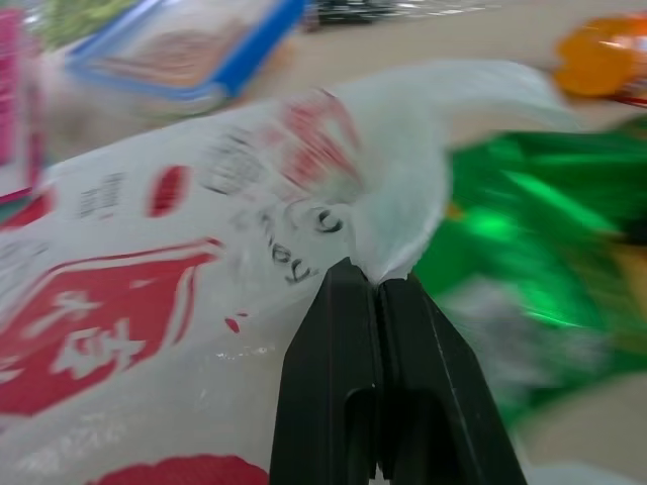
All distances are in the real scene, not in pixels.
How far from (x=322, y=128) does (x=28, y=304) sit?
119 millimetres

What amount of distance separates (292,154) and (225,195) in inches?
1.10

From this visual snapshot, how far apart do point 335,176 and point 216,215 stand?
0.141 ft

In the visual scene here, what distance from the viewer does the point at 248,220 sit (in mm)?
133

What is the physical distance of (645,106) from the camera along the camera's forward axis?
300 mm

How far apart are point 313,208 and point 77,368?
0.285ft

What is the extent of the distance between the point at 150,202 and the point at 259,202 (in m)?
0.04

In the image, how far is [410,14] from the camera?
1.360 ft

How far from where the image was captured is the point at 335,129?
144 mm

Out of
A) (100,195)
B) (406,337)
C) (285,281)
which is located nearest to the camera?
(406,337)

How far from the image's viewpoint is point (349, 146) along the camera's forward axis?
0.14 metres

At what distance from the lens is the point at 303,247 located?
11.4 cm

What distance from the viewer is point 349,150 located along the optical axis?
140 millimetres

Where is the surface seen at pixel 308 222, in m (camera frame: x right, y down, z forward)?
(-0.004, -0.006, 0.118)

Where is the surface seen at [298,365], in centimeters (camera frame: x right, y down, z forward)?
(-0.4, 2.0, 6.5)

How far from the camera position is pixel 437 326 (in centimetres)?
6.9

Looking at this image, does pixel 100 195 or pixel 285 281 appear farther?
pixel 100 195

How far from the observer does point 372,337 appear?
6.7 centimetres

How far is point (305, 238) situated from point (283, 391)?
5.9 cm

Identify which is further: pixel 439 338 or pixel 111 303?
pixel 111 303

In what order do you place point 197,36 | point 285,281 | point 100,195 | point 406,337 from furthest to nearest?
point 197,36
point 100,195
point 285,281
point 406,337

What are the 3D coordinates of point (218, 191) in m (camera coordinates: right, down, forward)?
(-0.037, -0.019, 0.143)

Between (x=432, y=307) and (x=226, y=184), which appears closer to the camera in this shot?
(x=432, y=307)
